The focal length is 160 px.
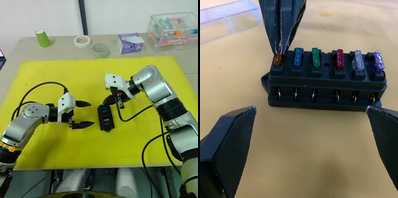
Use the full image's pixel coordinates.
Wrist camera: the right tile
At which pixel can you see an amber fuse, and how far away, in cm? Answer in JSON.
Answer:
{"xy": [278, 60], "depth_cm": 12.6}

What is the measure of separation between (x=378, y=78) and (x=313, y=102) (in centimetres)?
5.3

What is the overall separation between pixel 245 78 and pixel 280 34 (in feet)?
0.202

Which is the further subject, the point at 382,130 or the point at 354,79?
the point at 354,79

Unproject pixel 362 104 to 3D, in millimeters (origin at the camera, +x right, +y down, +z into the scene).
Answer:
(53, 4, 136)

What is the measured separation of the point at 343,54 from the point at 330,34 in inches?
3.26

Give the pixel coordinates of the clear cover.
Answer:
(225, 20)

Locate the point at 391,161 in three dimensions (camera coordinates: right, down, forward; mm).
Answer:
(43, 29, 76)

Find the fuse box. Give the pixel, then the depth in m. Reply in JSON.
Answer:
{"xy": [325, 87], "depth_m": 0.128}

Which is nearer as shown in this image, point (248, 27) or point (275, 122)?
point (275, 122)

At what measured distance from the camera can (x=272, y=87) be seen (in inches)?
5.11

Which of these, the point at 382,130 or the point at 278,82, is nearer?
the point at 382,130

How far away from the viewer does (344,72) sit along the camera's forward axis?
0.124 metres

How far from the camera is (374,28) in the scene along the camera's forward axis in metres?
0.227

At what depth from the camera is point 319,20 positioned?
0.237m

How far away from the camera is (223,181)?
6.1cm

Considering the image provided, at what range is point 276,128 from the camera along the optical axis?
0.417 ft

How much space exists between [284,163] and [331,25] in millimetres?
199

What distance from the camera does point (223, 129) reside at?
6.7 centimetres

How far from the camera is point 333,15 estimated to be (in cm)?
24.8
